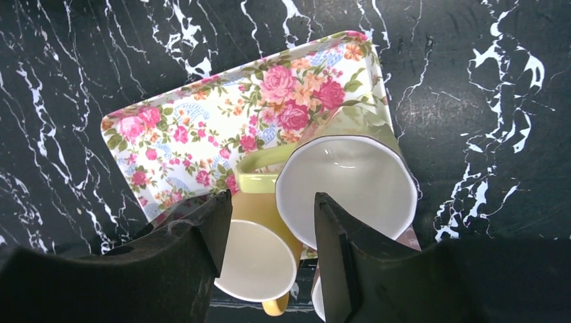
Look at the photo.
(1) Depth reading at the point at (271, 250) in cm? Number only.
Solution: 21.7
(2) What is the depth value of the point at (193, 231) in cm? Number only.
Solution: 9.2
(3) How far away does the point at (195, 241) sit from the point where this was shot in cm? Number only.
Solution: 9.0
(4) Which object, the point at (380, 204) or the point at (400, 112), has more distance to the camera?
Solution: point at (400, 112)
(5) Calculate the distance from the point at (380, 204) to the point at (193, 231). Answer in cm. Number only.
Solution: 13.2
